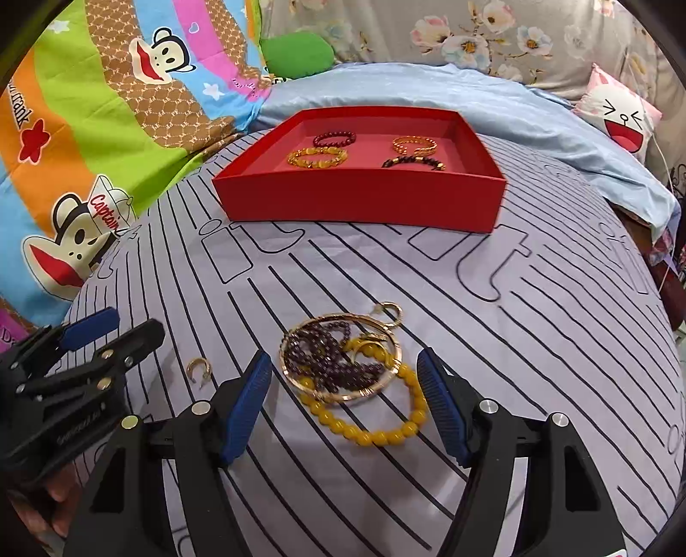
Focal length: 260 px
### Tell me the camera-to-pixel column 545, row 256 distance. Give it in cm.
17.2 centimeters

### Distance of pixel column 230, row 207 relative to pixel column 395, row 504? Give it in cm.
25.4 centimeters

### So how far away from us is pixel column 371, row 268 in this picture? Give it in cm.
18.2 centimeters

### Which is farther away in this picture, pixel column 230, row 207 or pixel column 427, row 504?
Pixel column 230, row 207

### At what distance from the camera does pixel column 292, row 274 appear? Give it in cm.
18.7 centimeters

